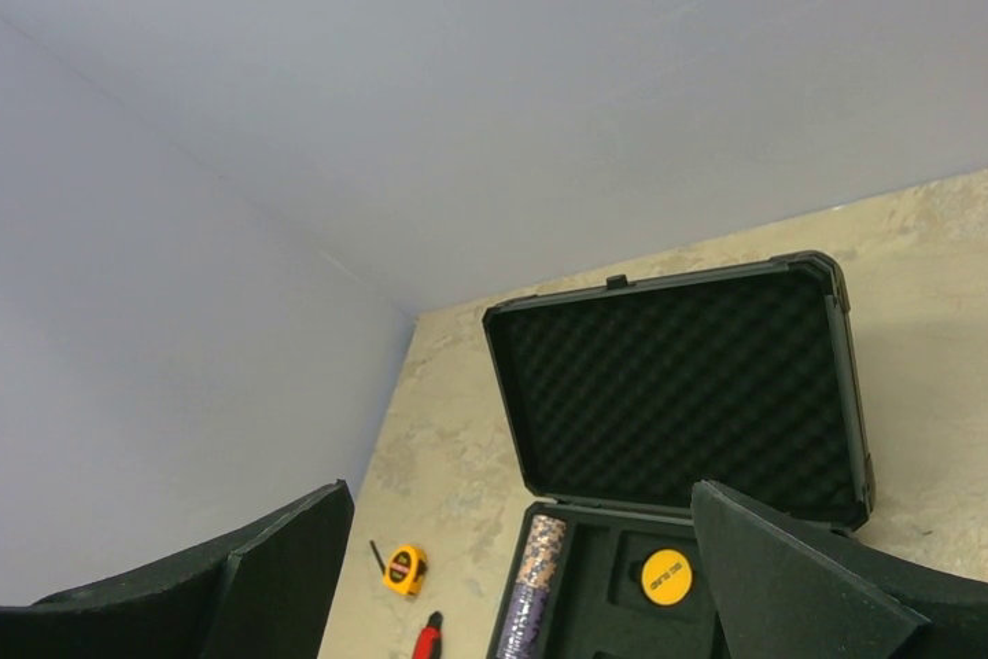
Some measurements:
[INFO] the yellow disc from gripper fingertips: 0.443 m
[INFO] the lid at pixel 675,376 from gripper fingertips: 0.394 m
